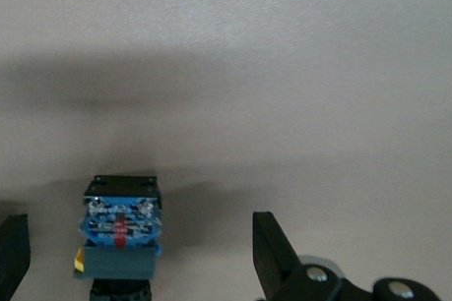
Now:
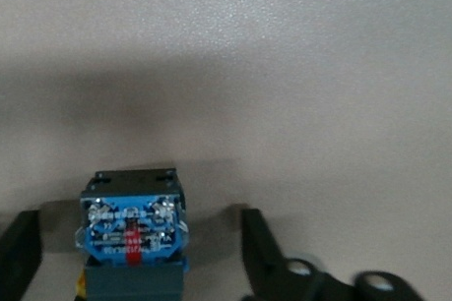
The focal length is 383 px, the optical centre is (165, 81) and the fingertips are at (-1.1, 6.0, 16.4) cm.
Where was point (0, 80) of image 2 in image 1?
[16, 77]
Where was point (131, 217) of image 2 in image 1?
[120, 212]
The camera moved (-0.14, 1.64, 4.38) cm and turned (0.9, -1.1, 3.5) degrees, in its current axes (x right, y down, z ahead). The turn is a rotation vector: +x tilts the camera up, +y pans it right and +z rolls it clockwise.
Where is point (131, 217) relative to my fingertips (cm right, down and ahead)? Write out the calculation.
Match in image 1: (120, 212)
Lens distortion: small
Without the rotation = (120, 212) rotated by (-0.9, 1.1, -3.5) degrees = (135, 221)
Parallax in x = 135 − 131 = 4 px, too small to triangulate
Depth ≈ 12.9 cm
Right of the camera = (x − centre x) × depth / focal length = (131 − 165) × 12.9 / 383 = -1.1 cm
Down from the camera = (y − centre y) × depth / focal length = (217 − 81) × 12.9 / 383 = 4.6 cm
From the fingertips = (right, down, depth) − fingertips = (-1.1, 4.6, 12.9) − (-1.1, 6.0, 16.4) = (0.0, -1.4, -3.5) cm
If I closed now, would that point be between the fingertips? maybe
